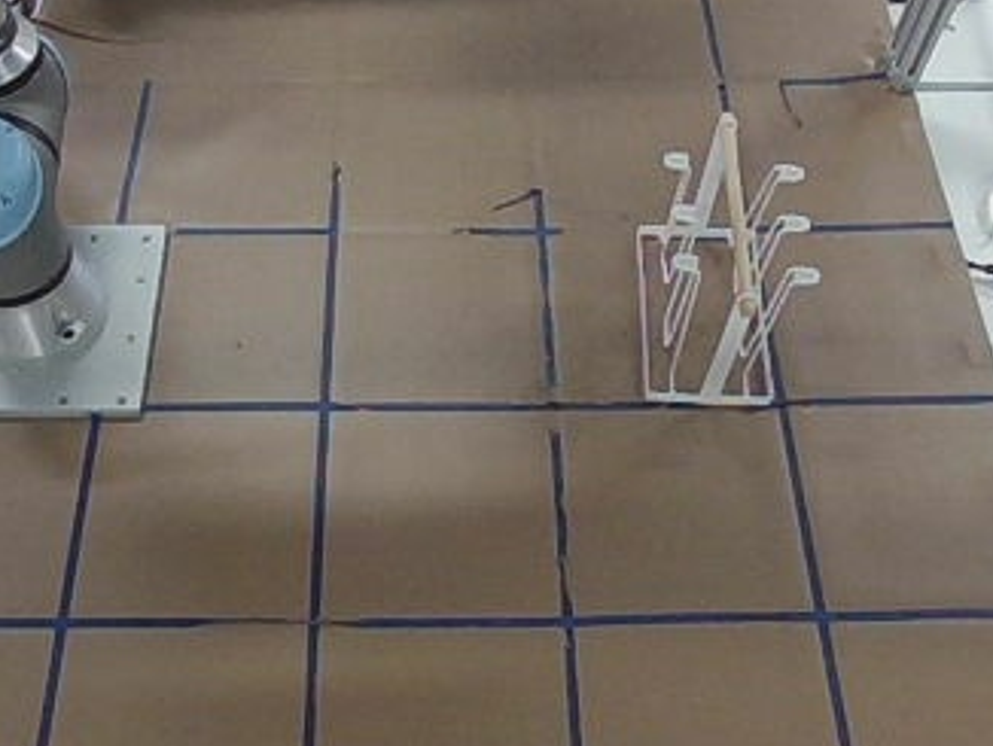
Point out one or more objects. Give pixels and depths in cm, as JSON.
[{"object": "white wire cup rack", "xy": [708, 306], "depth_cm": 123.4}]
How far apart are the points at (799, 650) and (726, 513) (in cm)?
15.2
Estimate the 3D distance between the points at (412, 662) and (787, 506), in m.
0.404
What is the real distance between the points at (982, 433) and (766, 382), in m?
0.222
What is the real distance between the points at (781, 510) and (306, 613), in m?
0.479
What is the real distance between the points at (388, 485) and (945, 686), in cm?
55.5
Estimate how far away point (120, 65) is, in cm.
144.0
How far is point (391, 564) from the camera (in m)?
1.092
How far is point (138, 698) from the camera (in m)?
1.030
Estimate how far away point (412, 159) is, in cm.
135.6
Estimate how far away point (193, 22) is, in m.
1.475
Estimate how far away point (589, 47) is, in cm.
145.4
